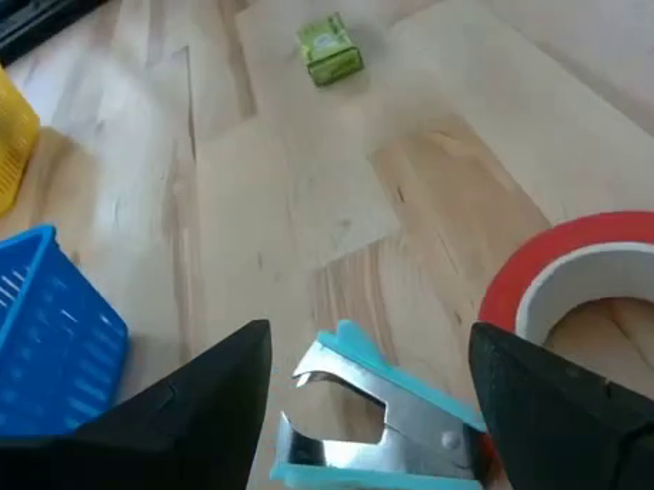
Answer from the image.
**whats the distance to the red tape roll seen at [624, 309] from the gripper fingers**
84mm

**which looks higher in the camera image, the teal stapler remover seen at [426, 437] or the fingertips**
the fingertips

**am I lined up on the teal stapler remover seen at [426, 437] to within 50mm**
yep

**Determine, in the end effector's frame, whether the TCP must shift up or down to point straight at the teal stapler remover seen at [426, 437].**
down

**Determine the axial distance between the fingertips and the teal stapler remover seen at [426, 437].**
6mm

